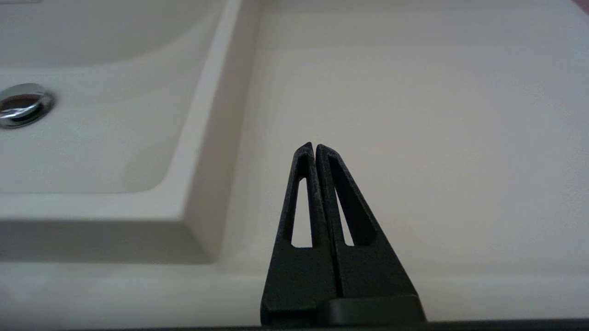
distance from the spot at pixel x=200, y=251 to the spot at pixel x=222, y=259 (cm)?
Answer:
2.1cm
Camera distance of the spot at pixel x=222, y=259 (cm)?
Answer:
19.8cm
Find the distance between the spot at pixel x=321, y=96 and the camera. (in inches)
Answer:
11.1in
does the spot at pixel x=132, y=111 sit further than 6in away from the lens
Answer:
yes
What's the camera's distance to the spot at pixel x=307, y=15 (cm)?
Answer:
36.9cm
